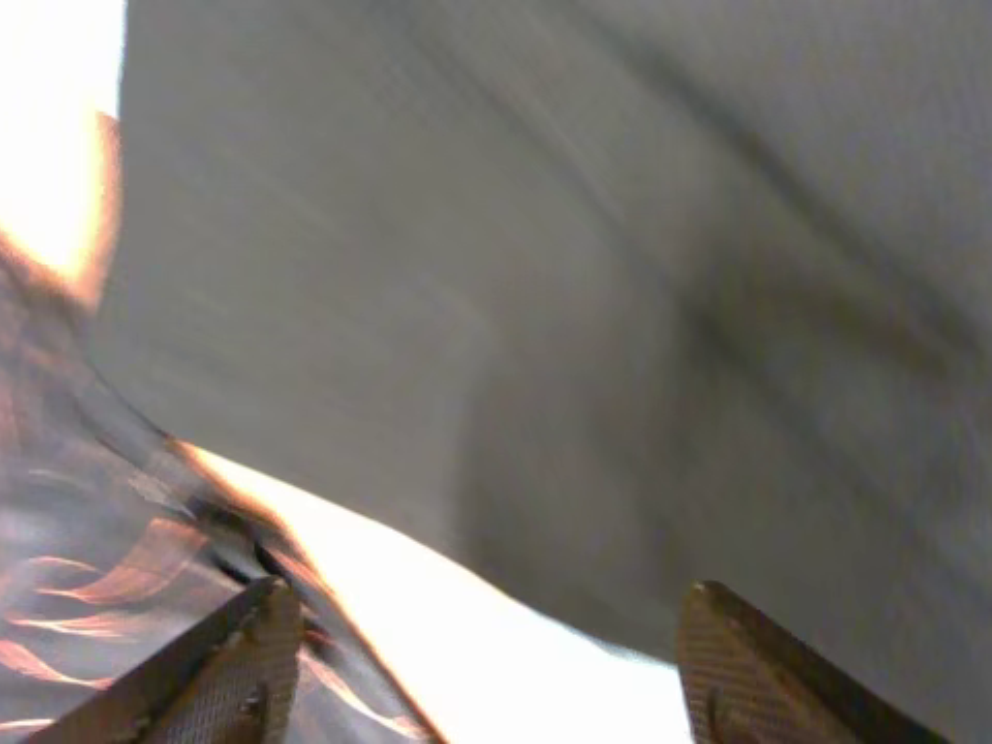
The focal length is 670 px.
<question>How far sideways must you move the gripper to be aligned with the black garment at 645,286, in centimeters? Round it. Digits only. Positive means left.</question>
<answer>-3</answer>
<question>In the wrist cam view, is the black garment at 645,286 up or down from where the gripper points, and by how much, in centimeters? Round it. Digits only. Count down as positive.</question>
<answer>-3</answer>
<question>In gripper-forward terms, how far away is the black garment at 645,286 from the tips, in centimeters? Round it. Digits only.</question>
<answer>6</answer>
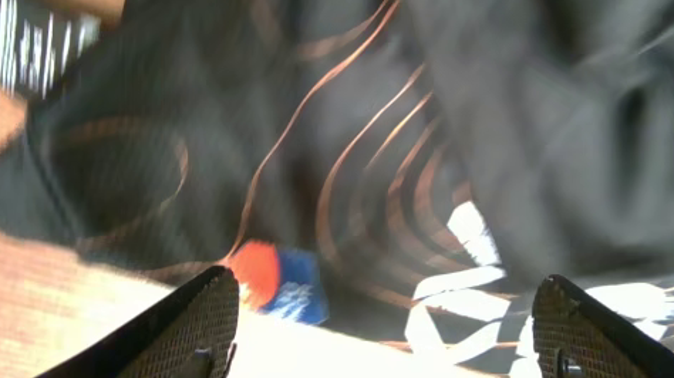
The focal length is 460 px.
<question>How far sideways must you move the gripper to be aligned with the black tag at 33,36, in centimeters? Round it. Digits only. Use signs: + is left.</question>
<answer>10</answer>
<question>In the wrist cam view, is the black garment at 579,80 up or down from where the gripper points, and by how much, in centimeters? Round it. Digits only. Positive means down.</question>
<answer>-2</answer>
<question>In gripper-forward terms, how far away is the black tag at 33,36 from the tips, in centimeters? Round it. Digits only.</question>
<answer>5</answer>
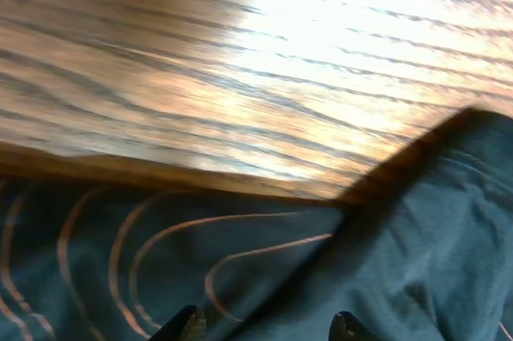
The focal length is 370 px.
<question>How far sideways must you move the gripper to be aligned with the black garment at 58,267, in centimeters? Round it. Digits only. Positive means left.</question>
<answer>5</answer>
